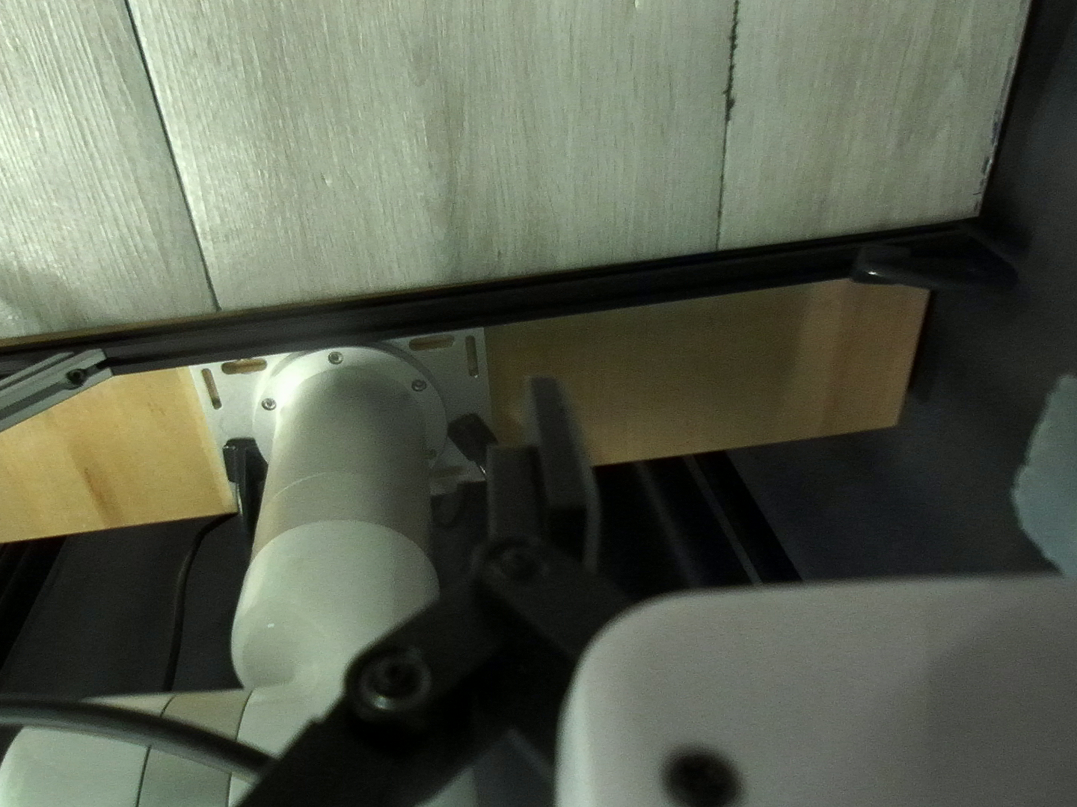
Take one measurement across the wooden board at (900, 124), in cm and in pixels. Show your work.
Actual span: about 16.0 cm
Opposite edges: (727, 124), (998, 124)
Apparent span = 998 - 727 = 271 px
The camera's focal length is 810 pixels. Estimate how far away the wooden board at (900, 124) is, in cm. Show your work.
Depth = focal length * actual span / apparent span = 810 * 16.0 / 271 = 47.8 cm
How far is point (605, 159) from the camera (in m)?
0.456
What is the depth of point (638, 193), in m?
0.469
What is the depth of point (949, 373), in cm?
54.5
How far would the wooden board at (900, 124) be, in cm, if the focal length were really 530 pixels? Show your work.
Depth = focal length * actual span / apparent span = 530 * 16.0 / 271 = 31.3 cm
